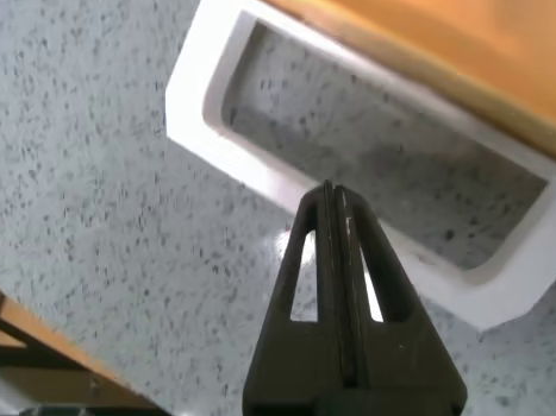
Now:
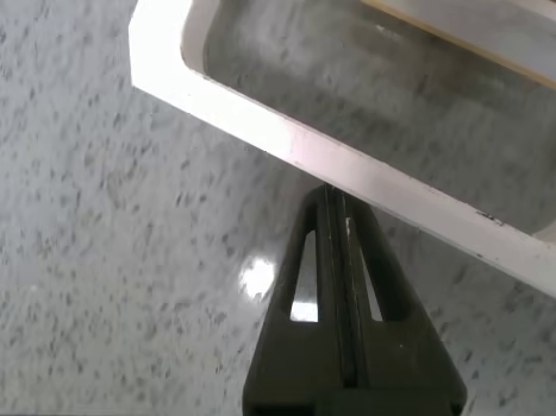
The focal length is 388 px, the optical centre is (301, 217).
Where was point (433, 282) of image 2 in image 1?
[500, 165]
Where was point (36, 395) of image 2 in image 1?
[124, 264]
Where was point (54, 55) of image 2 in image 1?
out of view
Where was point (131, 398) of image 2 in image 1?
[207, 270]
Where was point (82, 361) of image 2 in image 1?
[166, 235]
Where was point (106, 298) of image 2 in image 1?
[190, 177]
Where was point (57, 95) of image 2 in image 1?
out of view
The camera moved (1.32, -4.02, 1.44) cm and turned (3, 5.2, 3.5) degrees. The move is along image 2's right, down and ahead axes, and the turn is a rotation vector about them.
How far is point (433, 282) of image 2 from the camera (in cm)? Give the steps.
Match in image 1: (500, 165)
Lens distortion: small
Without the rotation = (500, 165) rotated by (-3, -5.2, -3.5) degrees = (454, 177)
Shift in y = 177 - 282 = -105 px
Pixels from centre = 177 - 217 = -40 px
Depth = (focal length * move down - pixels from centre * move ahead) / shift = (388 * (-4.02) - (-40) * 1.44) / (-105) = (-1559.76 - (-57.6)) / (-105) = -1502.16 / (-105) = 14.3 cm
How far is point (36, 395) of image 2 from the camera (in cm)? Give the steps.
Match in image 1: (124, 264)
Lens distortion: small
Without the rotation = (124, 264) rotated by (-3, -5.2, -3.5) degrees = (82, 300)
Shift in y = 300 - 395 = -95 px
Pixels from centre = 300 - 217 = 83 px
Depth = (focal length * move down - pixels from centre * move ahead) / shift = (388 * (-4.02) - 83 * 1.44) / (-95) = (-1559.76 - 119.52) / (-95) = -1679.28 / (-95) = 17.7 cm
